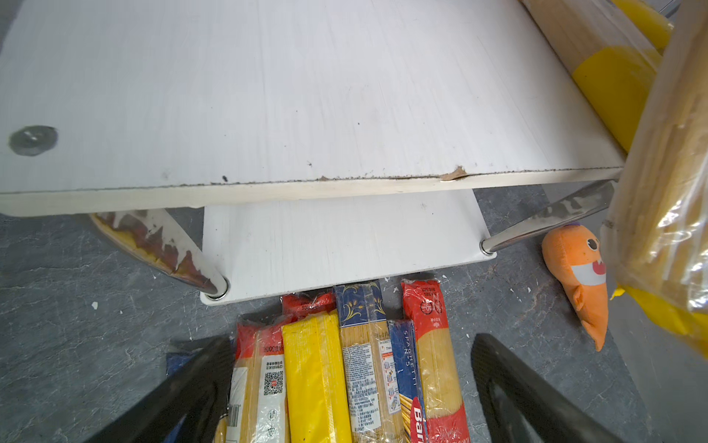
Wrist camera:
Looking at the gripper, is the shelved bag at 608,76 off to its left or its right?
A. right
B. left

A

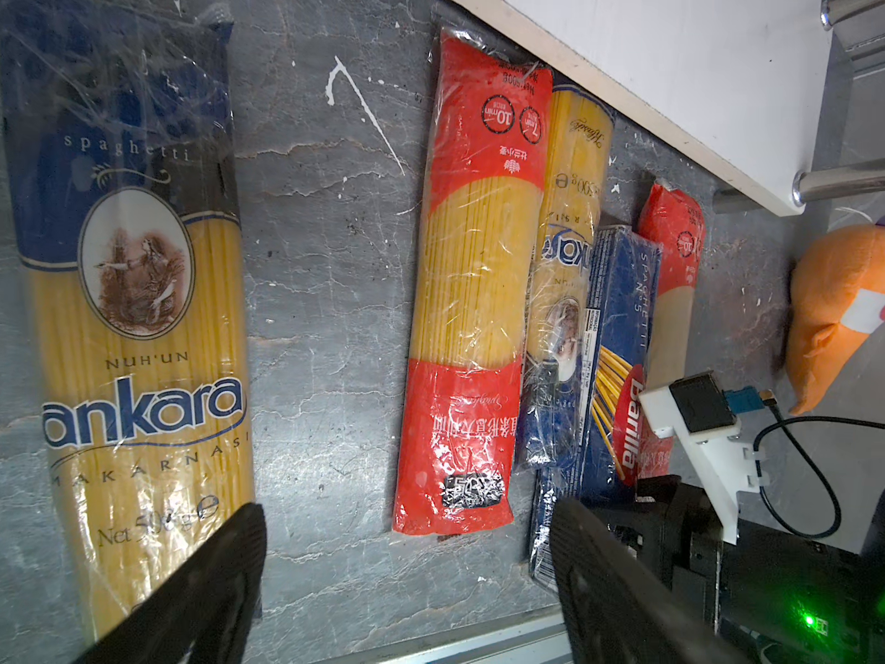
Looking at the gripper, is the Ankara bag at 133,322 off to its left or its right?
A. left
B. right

A

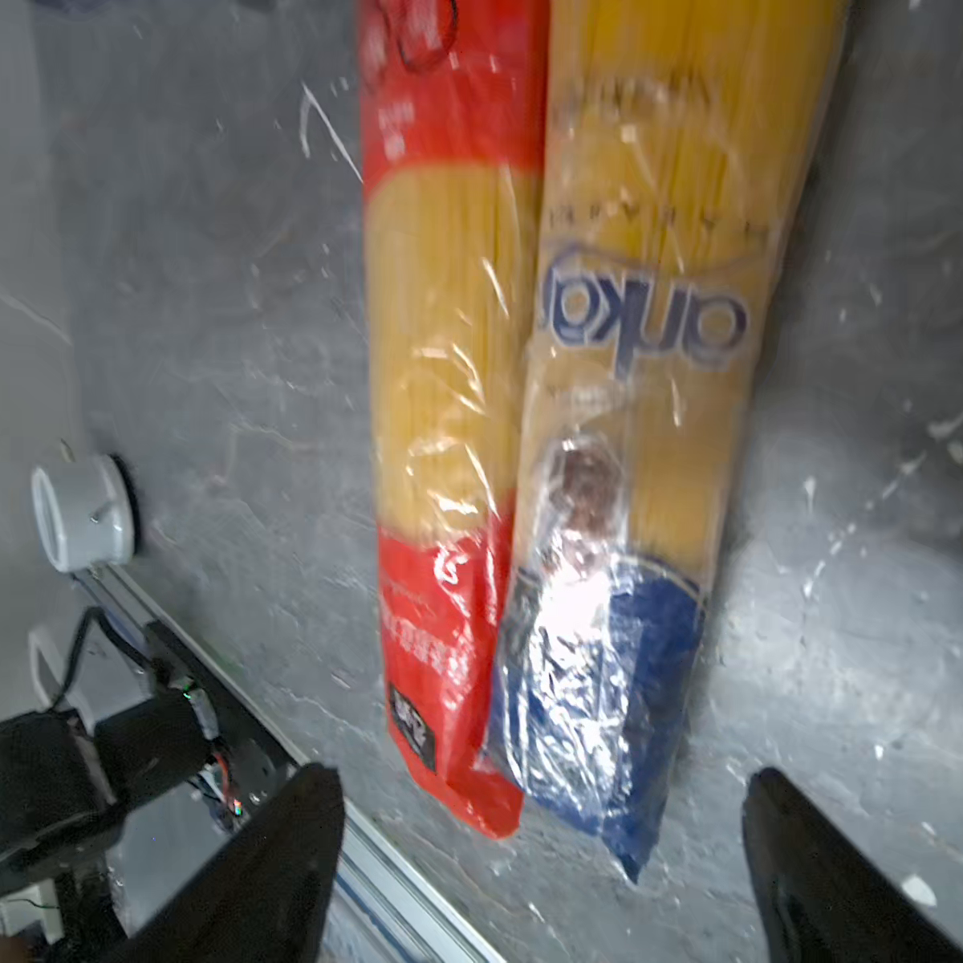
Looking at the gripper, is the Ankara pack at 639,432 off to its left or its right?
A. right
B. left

A

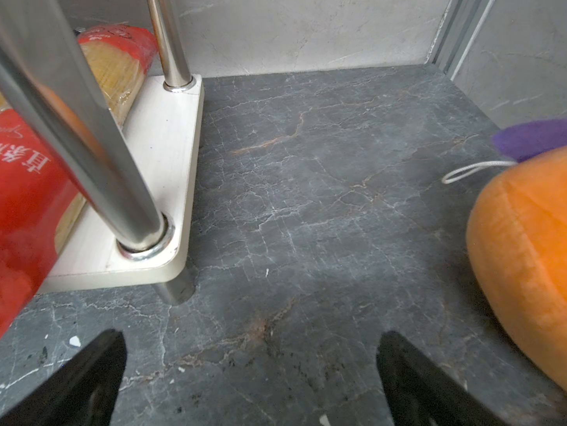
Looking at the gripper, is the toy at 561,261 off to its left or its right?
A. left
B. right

B

